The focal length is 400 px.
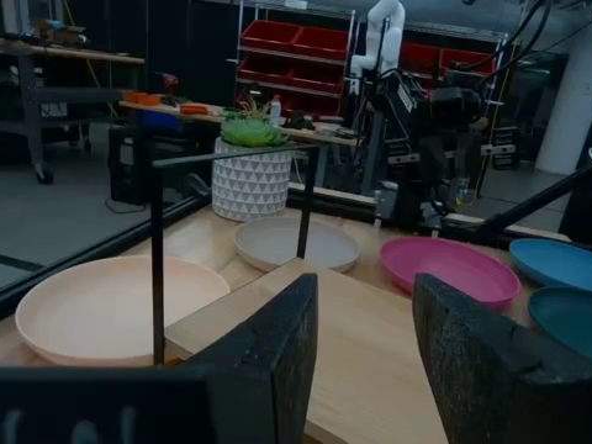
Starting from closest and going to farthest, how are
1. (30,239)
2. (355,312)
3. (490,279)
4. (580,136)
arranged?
(355,312)
(490,279)
(30,239)
(580,136)

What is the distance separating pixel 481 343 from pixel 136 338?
38.3cm

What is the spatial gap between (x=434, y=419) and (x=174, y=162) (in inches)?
9.78

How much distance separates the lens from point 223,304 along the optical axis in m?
0.363

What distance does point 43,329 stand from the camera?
382 millimetres

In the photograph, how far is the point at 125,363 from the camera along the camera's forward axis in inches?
13.86

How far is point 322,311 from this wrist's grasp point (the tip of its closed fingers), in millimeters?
279

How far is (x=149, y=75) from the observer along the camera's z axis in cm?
391.1

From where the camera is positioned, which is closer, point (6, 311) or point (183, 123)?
point (6, 311)

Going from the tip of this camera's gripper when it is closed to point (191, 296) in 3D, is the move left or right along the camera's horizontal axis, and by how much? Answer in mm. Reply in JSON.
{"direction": "left", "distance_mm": 139}

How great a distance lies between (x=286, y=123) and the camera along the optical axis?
8.971ft

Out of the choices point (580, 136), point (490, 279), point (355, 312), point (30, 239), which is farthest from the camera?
point (580, 136)

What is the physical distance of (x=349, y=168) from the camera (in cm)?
254.0

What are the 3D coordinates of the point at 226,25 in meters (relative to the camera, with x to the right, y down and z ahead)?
(-0.655, -1.874, 3.881)

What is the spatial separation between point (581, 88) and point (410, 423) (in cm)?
480.3

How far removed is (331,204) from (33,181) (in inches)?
124.78

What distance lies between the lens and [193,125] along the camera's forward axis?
280.9 cm

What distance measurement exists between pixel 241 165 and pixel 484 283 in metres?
0.412

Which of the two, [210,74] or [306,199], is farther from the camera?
[210,74]

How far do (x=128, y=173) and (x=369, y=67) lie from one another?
5.870ft

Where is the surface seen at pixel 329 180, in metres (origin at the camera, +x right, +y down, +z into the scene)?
(0.223, -0.265, 2.570)

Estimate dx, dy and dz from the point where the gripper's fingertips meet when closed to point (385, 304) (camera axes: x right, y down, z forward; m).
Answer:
(0.073, 0.066, 0.302)

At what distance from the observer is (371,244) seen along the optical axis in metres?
0.661

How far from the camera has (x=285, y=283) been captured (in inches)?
16.25

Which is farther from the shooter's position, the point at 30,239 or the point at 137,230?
the point at 30,239

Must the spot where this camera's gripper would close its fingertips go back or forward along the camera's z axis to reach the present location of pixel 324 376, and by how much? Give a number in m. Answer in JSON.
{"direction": "forward", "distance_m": 0.187}

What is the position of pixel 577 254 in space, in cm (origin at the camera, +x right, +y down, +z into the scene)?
(48.0, 5.6, 63.2)
